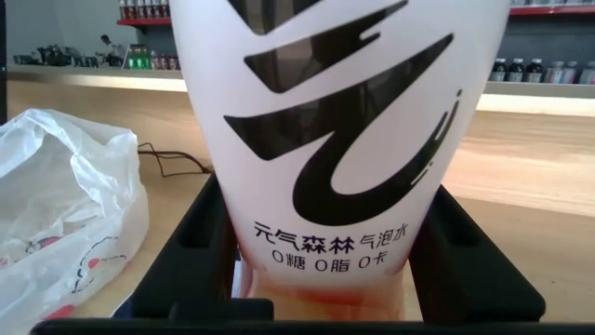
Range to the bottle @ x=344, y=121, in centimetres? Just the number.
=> 6
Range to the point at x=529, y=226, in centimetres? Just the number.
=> 40
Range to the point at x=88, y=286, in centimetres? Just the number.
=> 28
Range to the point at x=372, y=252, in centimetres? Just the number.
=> 8
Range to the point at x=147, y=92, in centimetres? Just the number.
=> 59
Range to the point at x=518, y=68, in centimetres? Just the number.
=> 159
